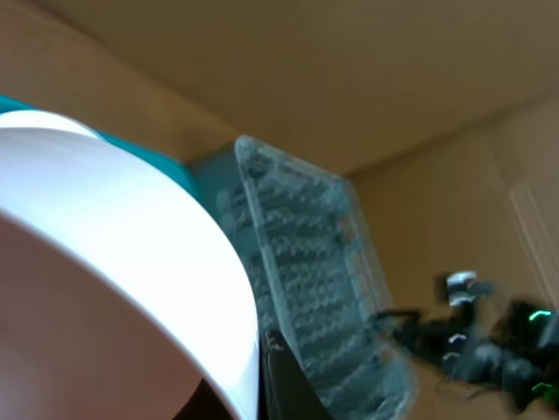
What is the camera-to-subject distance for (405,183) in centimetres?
111.7

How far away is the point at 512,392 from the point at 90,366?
21.08 inches

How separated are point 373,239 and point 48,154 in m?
1.115

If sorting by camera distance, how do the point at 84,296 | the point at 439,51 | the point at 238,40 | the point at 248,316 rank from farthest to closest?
the point at 439,51 > the point at 238,40 > the point at 84,296 > the point at 248,316

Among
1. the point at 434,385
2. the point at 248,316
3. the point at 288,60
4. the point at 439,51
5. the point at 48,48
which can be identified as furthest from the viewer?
the point at 434,385

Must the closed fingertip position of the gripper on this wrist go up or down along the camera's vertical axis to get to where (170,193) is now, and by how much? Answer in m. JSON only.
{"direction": "up", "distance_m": 0.038}

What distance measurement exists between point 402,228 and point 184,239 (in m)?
1.085

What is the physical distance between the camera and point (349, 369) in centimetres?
70.5

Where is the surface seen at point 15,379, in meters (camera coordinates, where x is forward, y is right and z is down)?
(0.116, -0.085, 0.055)

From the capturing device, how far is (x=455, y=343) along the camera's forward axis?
17.73 inches

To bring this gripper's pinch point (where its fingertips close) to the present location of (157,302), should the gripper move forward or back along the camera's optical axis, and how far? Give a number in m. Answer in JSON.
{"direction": "back", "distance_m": 0.032}

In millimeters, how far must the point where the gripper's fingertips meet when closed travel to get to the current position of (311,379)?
545

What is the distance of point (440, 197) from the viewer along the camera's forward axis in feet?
3.496

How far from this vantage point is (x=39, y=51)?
40.3cm

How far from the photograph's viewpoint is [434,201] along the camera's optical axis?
1072 millimetres

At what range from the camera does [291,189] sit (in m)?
0.769

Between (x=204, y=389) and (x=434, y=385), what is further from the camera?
(x=434, y=385)

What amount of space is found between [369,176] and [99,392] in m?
1.113

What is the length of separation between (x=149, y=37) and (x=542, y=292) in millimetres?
1001

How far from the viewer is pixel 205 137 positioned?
643mm

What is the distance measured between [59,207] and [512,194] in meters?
1.117

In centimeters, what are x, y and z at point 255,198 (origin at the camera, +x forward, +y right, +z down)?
(51.7, -3.3, -1.5)

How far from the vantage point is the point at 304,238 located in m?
0.750

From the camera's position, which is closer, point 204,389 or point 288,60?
point 204,389

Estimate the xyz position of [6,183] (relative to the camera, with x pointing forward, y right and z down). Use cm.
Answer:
(5.9, -4.5, -0.4)

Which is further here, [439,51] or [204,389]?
[439,51]

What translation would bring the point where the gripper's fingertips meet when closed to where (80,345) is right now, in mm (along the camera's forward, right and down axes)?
(21, -57, 9)
